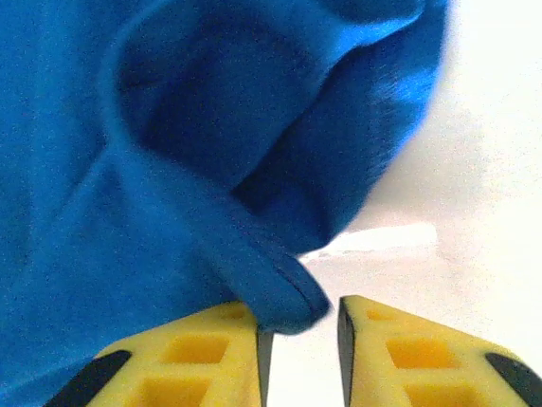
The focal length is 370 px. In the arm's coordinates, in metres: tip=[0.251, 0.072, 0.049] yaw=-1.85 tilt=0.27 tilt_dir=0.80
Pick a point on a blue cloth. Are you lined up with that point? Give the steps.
Blue cloth: pixel (207, 107)
Where the gripper would land: (331, 242)
Offset right in the image ≈ -0.034 m
Offset up in the image ≈ 0.046 m
Image right, in the arm's axes = (cos(yaw), sin(yaw)) = (cos(-1.85), sin(-1.85)) = (-0.276, -0.961)
Image up, in the arm's axes = (-sin(yaw), cos(yaw)) = (0.961, -0.276)
Move = offset right · image right + offset up · image up = -0.034 · (-0.276, -0.961) + 0.046 · (0.961, -0.276) = (0.054, 0.020) m
Goal = tip + move = (0.251, 0.072) + (0.054, 0.020) = (0.305, 0.092) m
Length of the move = √(0.054² + 0.020²) = 0.058 m
Lined up (within 0.02 m)? 0.058 ≥ 0.02, so no
